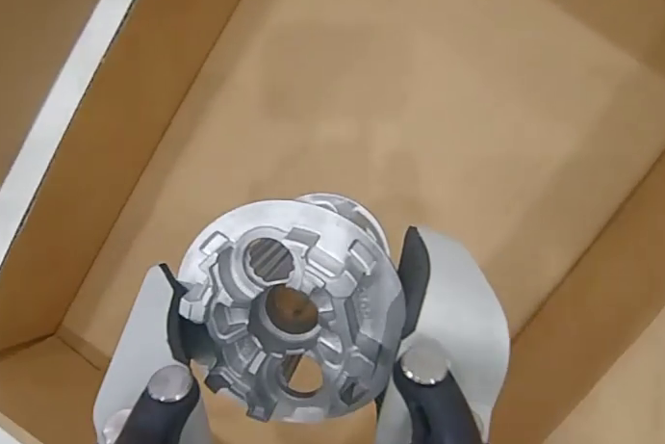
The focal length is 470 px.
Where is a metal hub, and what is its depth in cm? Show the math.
Position in the image: (292, 286)
Edge pixels: (266, 202), (320, 419)
Span in pixels = sqrt((320 - 266)^2 + (419 - 202)^2) = 224 px
Physical span ≈ 5.5 cm
Depth = focal length * physical span / span in pixels = 470 * 5.5 / 224 = 11.5 cm
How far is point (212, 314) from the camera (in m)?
0.113
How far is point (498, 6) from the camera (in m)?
0.208
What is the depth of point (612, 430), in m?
0.161
